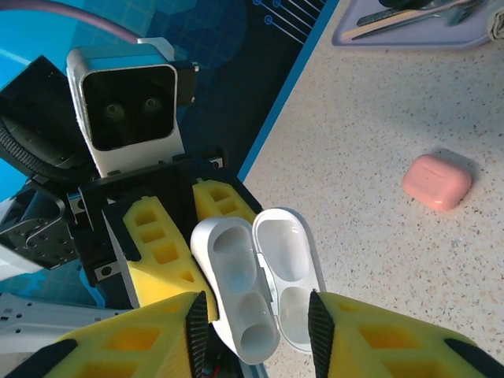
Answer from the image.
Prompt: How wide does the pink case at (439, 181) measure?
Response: 56mm

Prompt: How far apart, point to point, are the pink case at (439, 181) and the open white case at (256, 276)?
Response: 237mm

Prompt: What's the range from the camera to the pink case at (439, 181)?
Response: 279mm

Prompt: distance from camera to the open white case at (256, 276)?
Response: 118mm

